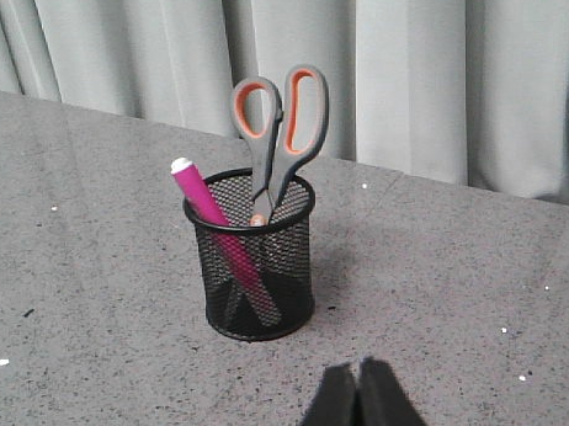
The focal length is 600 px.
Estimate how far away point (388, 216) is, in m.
0.58
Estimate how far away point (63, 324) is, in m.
0.44
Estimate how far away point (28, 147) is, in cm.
68.7
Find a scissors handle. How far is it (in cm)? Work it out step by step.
Location: (261, 142)
Opposite edges: (250, 77), (269, 176)
Size in pixels = sqrt((269 - 250)**2 + (176 - 77)**2) = 101 px
Actual size ~ 7.1 cm
Distance = focal length * actual size / size in pixels = 600 * 7.1 / 101 = 42.2 cm
